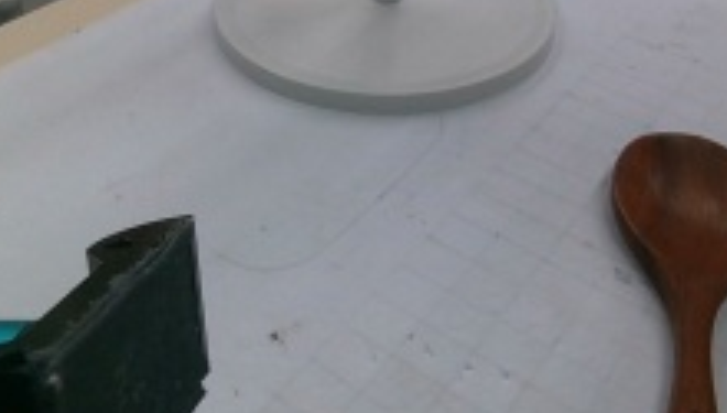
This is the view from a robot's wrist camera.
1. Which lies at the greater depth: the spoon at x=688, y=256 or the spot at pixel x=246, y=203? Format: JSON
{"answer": "spot at pixel x=246, y=203"}
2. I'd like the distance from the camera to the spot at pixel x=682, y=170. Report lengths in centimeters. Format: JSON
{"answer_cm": 32.9}
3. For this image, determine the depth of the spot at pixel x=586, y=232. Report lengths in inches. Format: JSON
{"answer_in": 12.4}
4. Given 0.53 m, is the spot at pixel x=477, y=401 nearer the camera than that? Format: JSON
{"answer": true}
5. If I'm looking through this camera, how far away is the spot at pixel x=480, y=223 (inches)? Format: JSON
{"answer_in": 12.7}
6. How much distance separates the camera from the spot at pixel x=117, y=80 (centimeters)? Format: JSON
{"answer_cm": 40.2}
